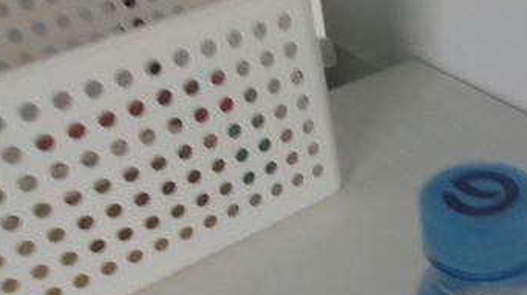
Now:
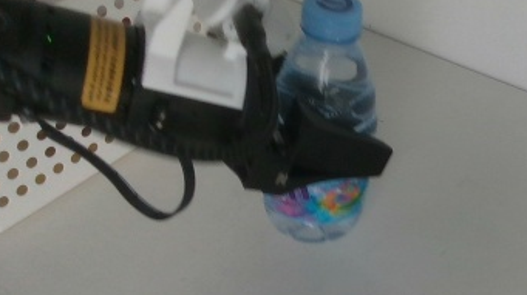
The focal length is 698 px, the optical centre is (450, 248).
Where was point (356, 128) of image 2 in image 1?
moved
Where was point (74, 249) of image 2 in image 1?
out of view
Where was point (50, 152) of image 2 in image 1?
[70, 259]
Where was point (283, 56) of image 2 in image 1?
moved
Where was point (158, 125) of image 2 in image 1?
moved
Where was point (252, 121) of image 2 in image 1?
moved
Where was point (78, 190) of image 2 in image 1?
out of view
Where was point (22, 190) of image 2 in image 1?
out of view
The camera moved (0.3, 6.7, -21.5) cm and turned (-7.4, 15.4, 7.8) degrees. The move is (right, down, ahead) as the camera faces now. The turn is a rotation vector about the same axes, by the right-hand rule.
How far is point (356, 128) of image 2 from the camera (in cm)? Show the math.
Match in image 1: it moved, so can't triangulate
Estimated depth ≈ 38.5 cm
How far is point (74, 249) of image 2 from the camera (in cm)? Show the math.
Match in image 1: out of view, so can't triangulate
Estimated depth ≈ 52.4 cm
